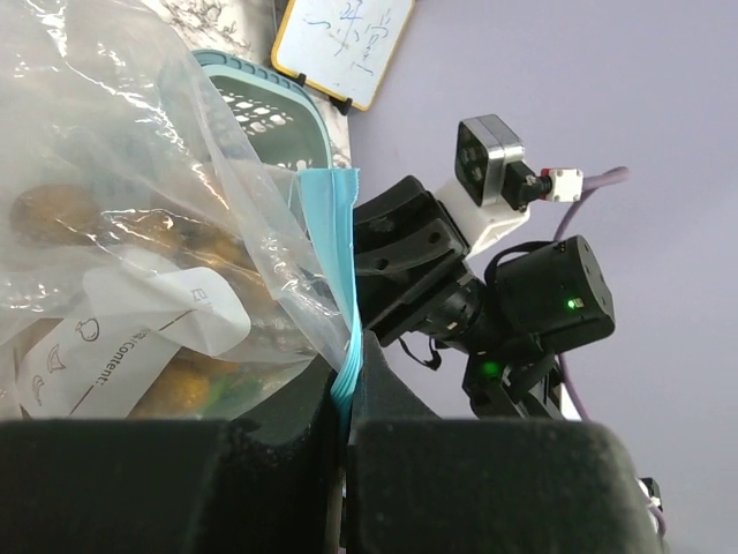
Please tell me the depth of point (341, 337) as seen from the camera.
116 mm
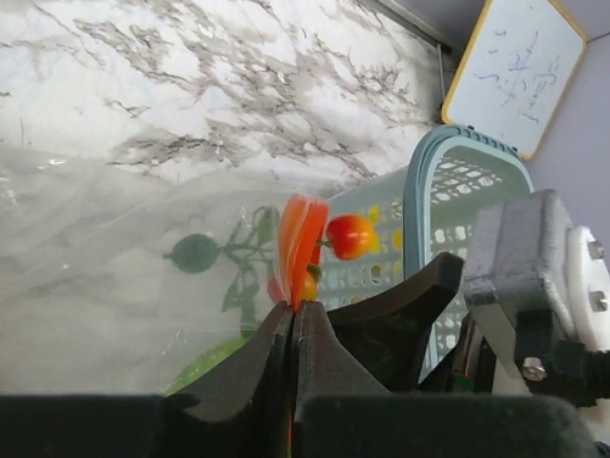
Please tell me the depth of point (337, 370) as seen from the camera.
87 mm
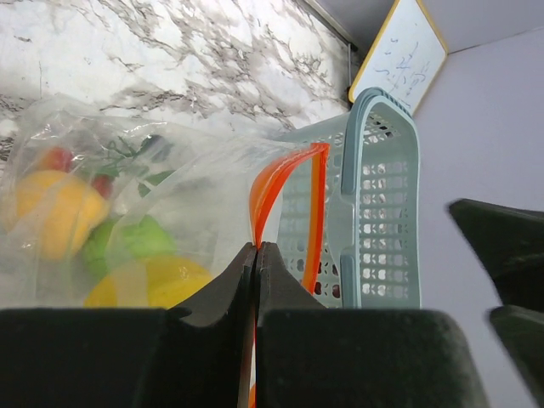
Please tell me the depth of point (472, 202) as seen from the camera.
222 mm
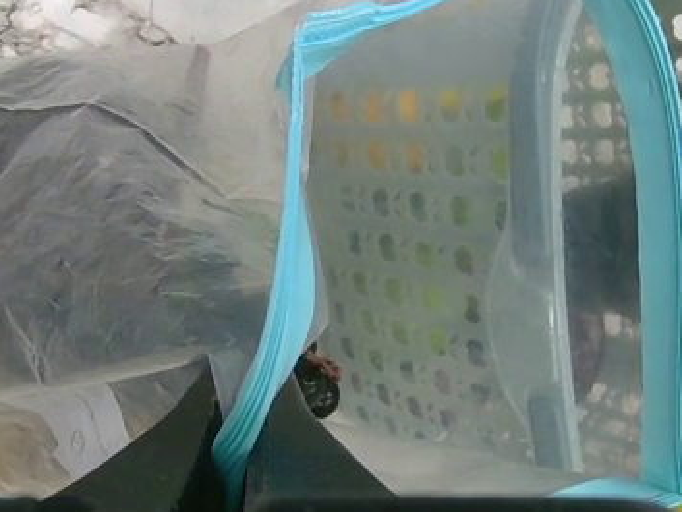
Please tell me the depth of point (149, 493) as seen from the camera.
77 mm
